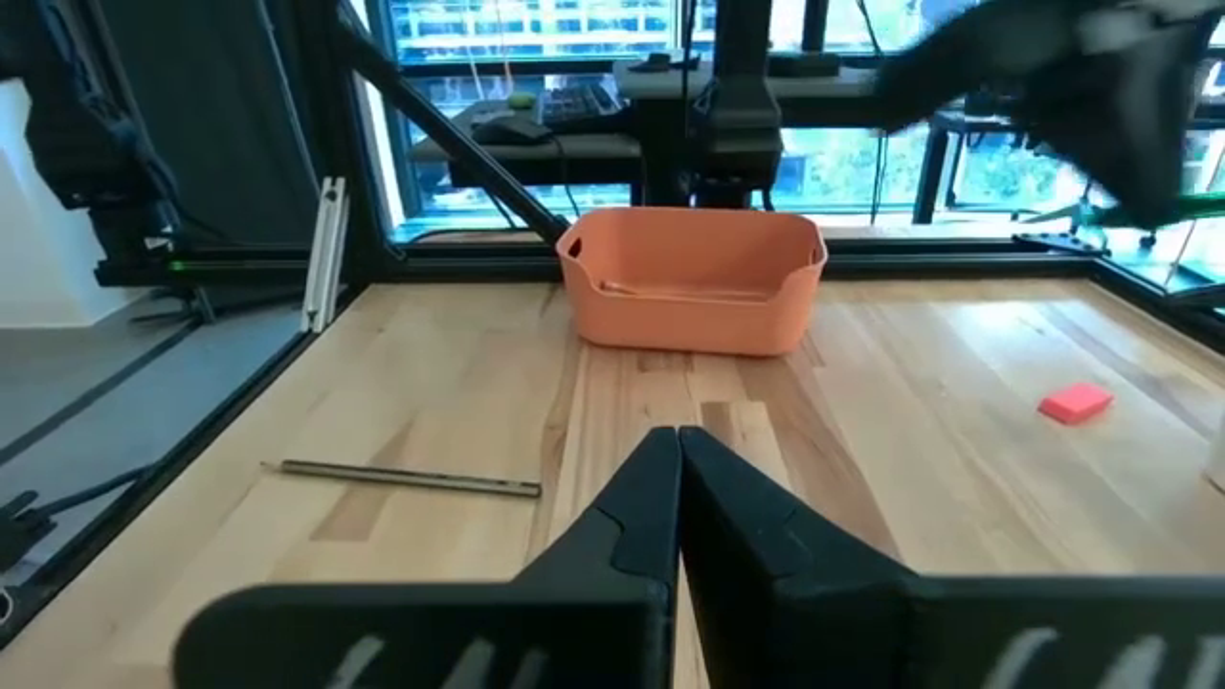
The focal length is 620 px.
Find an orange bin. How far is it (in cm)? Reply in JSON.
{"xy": [691, 278], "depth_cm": 59.4}
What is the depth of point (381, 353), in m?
0.50
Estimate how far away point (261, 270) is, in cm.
63.2
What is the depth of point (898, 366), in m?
0.47
